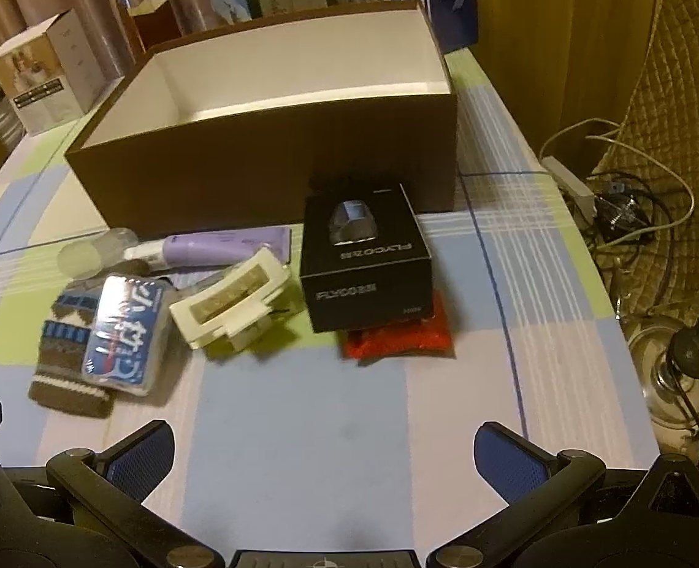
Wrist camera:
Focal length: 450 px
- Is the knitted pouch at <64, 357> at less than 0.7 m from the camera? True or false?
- True
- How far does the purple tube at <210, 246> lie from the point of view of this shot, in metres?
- Seen from the camera, the purple tube at <210, 246> lies at a depth of 0.384 m.
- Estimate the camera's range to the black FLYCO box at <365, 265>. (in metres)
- The estimated depth of the black FLYCO box at <365, 265> from the camera is 0.270 m.
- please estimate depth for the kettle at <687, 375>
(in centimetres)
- The distance from the camera to the kettle at <687, 375> is 37.0 cm.
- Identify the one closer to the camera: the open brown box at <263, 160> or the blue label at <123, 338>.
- Of the blue label at <123, 338> and the open brown box at <263, 160>, the one nearer the lens is the blue label.
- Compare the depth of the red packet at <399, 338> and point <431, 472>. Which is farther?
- Of the two, the red packet at <399, 338> and point <431, 472>, the farther is the red packet at <399, 338>.
